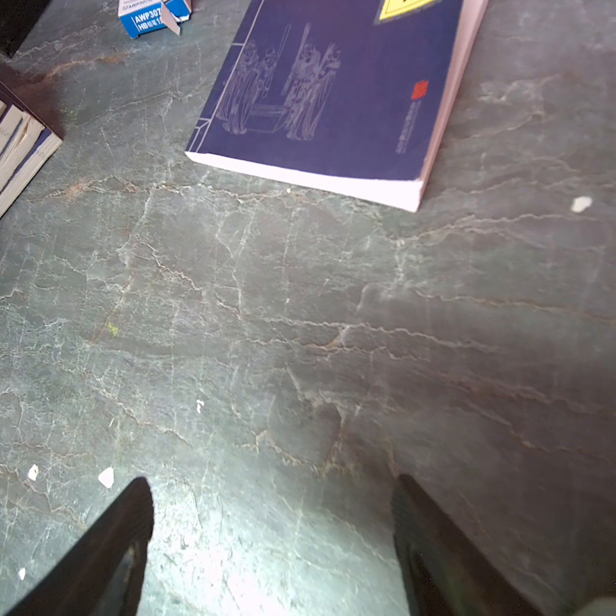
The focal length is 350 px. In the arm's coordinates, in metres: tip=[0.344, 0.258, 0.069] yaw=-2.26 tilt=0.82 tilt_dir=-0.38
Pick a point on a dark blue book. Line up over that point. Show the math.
Dark blue book: at (328, 108)
Going straight down, the gripper lands at: (313, 474)
Error right in the picture ≈ 0.017 m
Error up in the picture ≈ 0.158 m
Picture right, in the arm's axes = (cos(yaw), sin(yaw)) = (cos(-2.26), sin(-2.26)) = (-0.636, -0.772)
Picture up, in the arm's axes = (-sin(yaw), cos(yaw)) = (0.772, -0.636)
Move = error right × picture right + error up × picture up = 0.017 × (-0.636, -0.772) + 0.158 × (0.772, -0.636) = (0.111, -0.114) m
Target = tip + move = (0.344, 0.258) + (0.111, -0.114) = (0.455, 0.144) m
Distance to move = √(0.111² + (-0.114)²) = 0.159 m
Lined up already (within 0.02 m)? 0.159 ≥ 0.02, so no
